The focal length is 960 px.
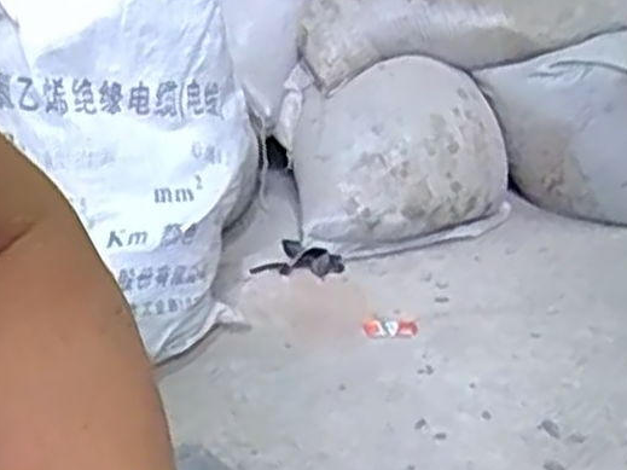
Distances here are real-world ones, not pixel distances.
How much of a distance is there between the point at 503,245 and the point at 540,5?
32.4 cm

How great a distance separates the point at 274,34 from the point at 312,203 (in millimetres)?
247

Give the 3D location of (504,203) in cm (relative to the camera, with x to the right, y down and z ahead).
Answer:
(27.8, -4.6, 139.7)

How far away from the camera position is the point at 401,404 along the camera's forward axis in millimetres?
940

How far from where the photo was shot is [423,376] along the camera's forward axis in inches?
38.86

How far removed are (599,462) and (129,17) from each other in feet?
1.931

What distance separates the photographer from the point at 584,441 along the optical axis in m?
0.888

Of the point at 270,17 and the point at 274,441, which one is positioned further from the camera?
the point at 270,17

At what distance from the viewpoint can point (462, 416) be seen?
0.916m

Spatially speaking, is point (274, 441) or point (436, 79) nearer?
point (274, 441)

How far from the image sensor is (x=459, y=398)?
947mm

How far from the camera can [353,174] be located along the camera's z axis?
1249 mm

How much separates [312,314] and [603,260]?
1.379 feet

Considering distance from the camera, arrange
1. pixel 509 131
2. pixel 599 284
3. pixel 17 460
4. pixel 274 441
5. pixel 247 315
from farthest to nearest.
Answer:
pixel 509 131
pixel 599 284
pixel 247 315
pixel 274 441
pixel 17 460

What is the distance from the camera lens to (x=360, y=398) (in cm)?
95.4

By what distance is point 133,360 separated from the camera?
332mm

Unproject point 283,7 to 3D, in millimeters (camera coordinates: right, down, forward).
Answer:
(-41, -311, 1348)

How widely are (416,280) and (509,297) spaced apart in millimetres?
118

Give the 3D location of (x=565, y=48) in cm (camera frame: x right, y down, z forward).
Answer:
(32.2, -23.6, 123.0)

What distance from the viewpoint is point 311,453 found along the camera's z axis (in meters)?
0.859

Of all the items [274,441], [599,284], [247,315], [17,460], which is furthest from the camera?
[599,284]

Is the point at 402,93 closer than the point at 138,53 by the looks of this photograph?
No

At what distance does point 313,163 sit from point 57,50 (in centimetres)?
48.4
